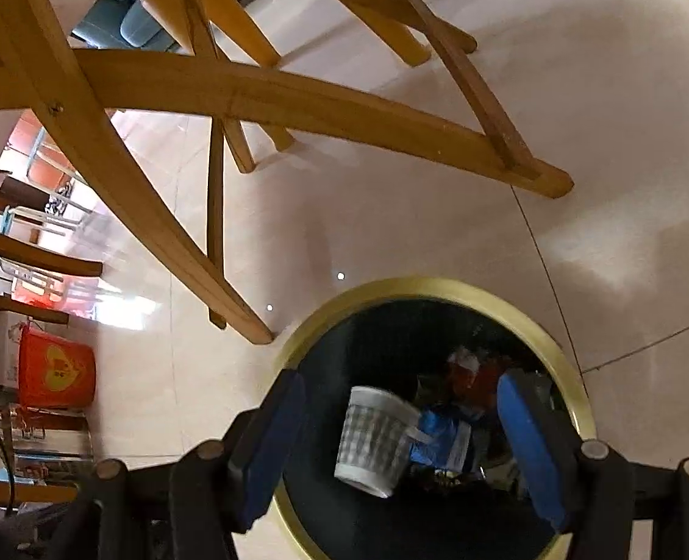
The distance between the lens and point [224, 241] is 73.9 cm.
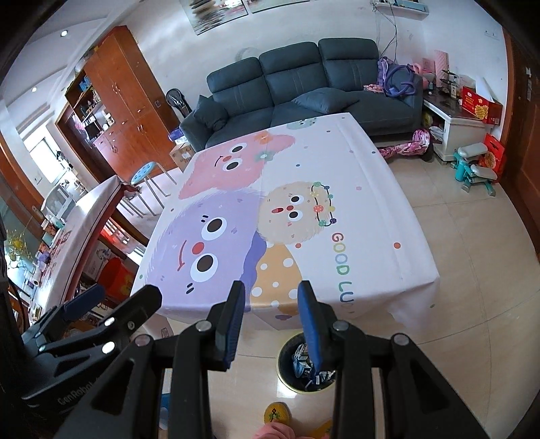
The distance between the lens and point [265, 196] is 46.9 cm.
